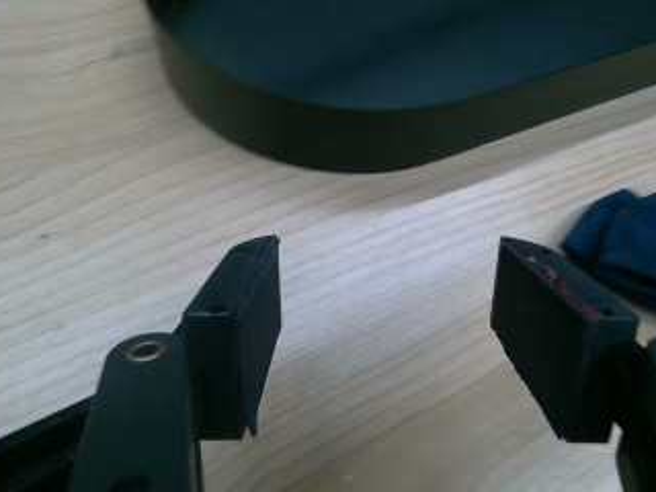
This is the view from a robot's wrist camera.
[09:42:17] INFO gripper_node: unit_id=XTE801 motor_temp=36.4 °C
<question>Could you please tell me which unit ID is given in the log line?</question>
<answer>The unit ID in the log line is XTE801.</answer>
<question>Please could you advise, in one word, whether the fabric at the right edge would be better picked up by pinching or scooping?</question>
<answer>Pinching</answer>
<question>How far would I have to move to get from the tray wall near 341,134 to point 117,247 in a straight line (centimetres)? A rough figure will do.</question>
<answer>8</answer>
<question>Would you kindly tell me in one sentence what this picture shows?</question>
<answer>The picture shows a close view of an open black gripper over a light wood-grained surface, with part of a dark, round-cornered tray at the top and some dark blue fabric at the right.</answer>
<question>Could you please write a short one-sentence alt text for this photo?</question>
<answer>Two black gripper fingers sit open above a pale wooden surface, near a dark tray and a piece of dark blue fabric.</answer>
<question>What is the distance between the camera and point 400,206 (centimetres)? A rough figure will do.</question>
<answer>15</answer>
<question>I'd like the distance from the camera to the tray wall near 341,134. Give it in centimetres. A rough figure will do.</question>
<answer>14</answer>
